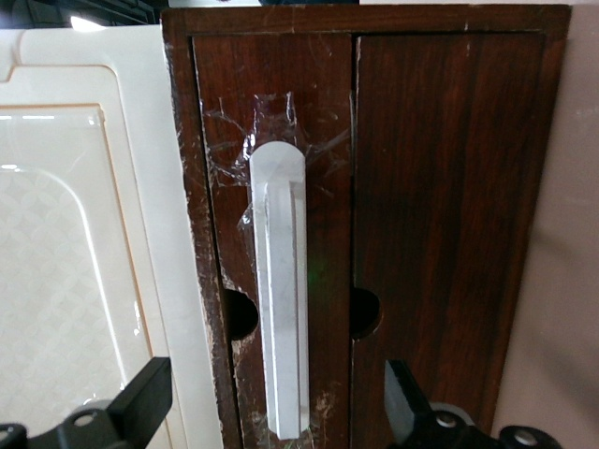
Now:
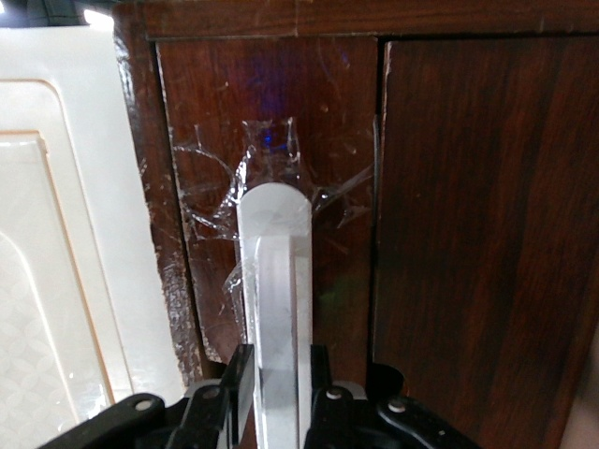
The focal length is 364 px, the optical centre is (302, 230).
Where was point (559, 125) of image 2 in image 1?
[483, 98]
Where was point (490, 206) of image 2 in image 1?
[438, 159]
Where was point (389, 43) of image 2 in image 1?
[359, 38]
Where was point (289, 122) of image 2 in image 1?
[288, 95]
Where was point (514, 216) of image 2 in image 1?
[456, 167]
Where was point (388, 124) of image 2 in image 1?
[360, 97]
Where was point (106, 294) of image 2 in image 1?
[144, 235]
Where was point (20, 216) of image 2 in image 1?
[80, 171]
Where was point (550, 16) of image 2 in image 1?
[471, 20]
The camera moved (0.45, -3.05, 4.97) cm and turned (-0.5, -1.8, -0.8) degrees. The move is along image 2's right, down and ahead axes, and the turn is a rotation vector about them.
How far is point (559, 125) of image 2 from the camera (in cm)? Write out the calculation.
Match in image 1: (483, 98)
Lens distortion: small
Without the rotation = (483, 98) rotated by (0.5, 1.8, 0.8) degrees = (500, 95)
Parallax in x = 500 - 559 = -59 px
Pixels from centre = 500 - 302 = 198 px
Depth = (focal length * move right - pixels from centre * move ahead) / parallax = (364 * 0.45 - 198 * 4.97) / (-59) = (163.8 - 984.06) / (-59) = -820.26 / (-59) = 13.9 cm
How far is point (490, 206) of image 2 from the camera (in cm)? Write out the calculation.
Match in image 1: (438, 159)
Lens distortion: small
Without the rotation = (438, 159) rotated by (0.5, 1.8, 0.8) degrees = (452, 157)
Parallax in y = 157 - 206 = -49 px
Pixels from centre = 157 - 230 = -73 px
Depth = (focal length * move down - pixels from centre * move ahead) / parallax = (364 * (-3.05) - (-73) * 4.97) / (-49) = (-1110.2 - (-362.81)) / (-49) = -747.39 / (-49) = 15.3 cm
